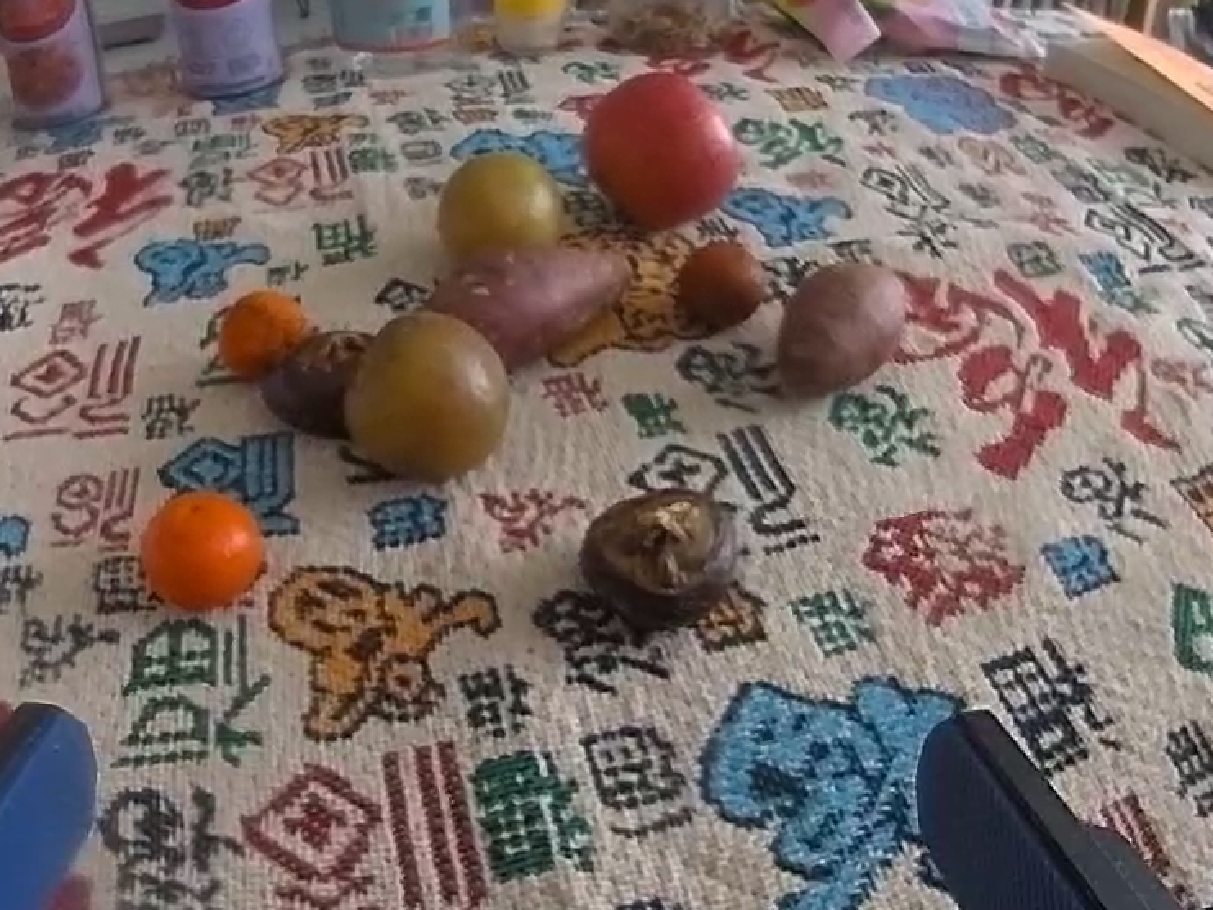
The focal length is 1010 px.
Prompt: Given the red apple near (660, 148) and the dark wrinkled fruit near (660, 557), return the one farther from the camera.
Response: The red apple

